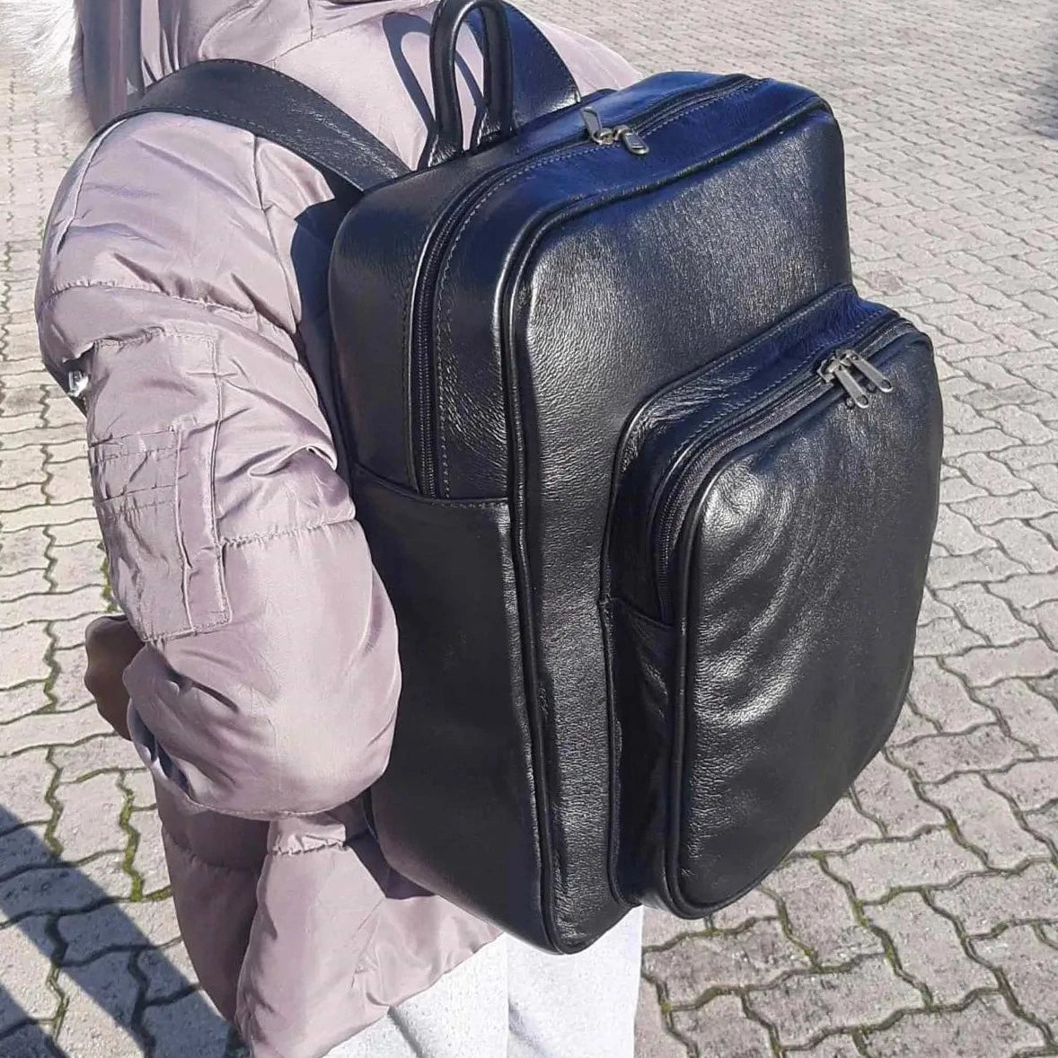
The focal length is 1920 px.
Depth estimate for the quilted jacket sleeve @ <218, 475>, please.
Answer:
Approximately 1022 millimetres.
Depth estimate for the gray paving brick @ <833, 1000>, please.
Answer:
Approximately 1992 millimetres.
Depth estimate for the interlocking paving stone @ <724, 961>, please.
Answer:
Approximately 2059 millimetres.
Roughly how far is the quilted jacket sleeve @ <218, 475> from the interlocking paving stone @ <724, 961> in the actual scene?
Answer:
Looks like 1207 millimetres.
